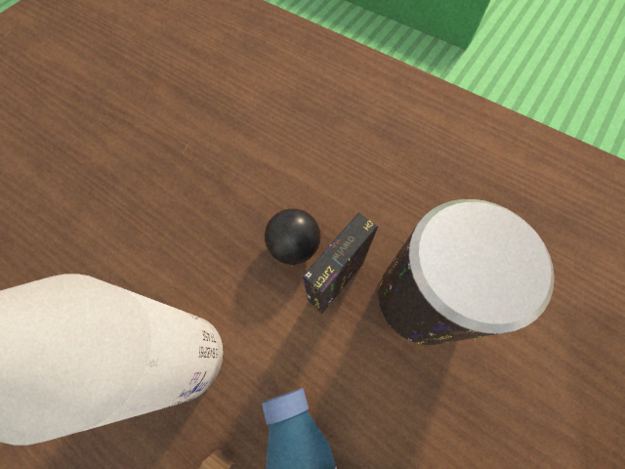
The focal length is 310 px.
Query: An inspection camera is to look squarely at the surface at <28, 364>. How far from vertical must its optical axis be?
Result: 63°
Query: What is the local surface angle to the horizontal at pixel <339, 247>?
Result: 0°
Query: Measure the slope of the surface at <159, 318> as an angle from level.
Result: 90°
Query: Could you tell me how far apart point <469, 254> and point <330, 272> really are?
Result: 3.0 inches
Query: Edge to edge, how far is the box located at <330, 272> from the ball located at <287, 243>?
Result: 0.7 inches
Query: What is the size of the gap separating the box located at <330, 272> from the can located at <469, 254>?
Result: 0.8 inches
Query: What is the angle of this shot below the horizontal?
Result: 68°
